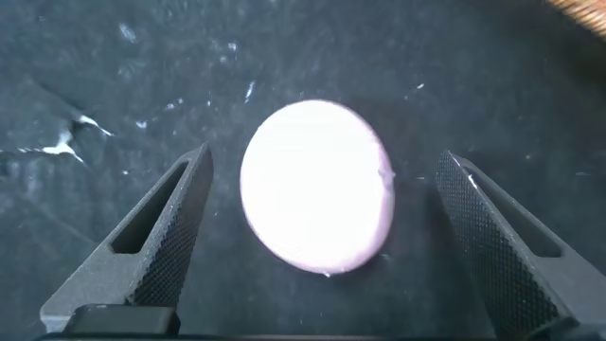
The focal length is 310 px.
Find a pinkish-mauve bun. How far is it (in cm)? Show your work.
Location: (316, 175)
Endpoints: (317, 100), (317, 272)
Size in the image = 272 - 100 = 172 px
Real size ≈ 6.4 cm
Depth = focal length × real size / size in the image = 310 × 6.4 / 172 = 11.5 cm
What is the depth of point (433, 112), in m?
0.15
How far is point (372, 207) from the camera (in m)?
0.11
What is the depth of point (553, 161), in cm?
14.5
